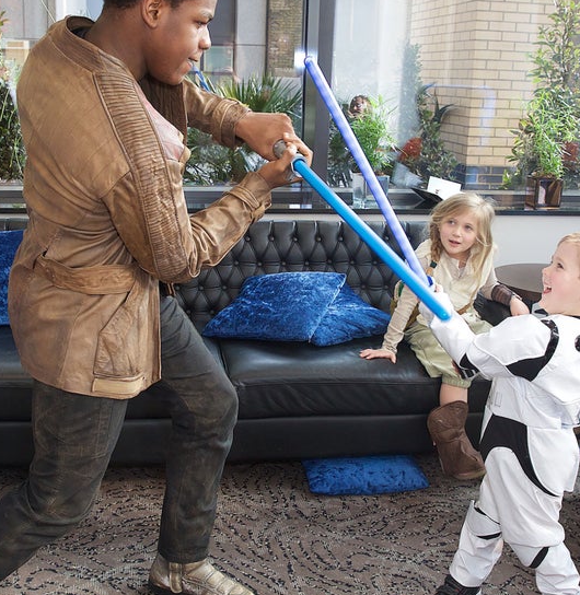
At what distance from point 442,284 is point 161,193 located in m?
1.81

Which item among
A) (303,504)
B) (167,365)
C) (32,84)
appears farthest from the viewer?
(303,504)

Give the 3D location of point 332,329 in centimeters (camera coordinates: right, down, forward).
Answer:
(16, 12, 328)

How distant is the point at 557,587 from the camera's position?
222 cm

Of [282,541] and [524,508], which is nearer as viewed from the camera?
[524,508]

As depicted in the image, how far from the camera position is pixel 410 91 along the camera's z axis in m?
4.41

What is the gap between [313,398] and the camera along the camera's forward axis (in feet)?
9.94

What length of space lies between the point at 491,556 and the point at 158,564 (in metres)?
0.91

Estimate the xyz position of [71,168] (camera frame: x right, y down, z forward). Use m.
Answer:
(-0.42, -0.24, 1.64)

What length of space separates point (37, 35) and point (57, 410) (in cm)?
270

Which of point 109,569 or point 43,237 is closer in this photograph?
point 43,237

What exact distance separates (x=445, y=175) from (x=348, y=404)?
71.9 inches

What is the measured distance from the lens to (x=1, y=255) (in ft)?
11.1

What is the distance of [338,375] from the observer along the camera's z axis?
120 inches

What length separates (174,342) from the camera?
206cm

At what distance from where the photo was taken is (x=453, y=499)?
3.06 meters

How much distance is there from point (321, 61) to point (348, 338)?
1527 millimetres

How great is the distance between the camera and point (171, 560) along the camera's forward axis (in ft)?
7.70

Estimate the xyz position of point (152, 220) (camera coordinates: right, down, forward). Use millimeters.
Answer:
(-265, -149, 1667)

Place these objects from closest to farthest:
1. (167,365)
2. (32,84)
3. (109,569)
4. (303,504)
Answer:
(32,84), (167,365), (109,569), (303,504)

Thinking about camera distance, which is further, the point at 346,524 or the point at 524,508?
the point at 346,524

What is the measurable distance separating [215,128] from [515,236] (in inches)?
92.1

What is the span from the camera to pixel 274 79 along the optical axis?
4274mm
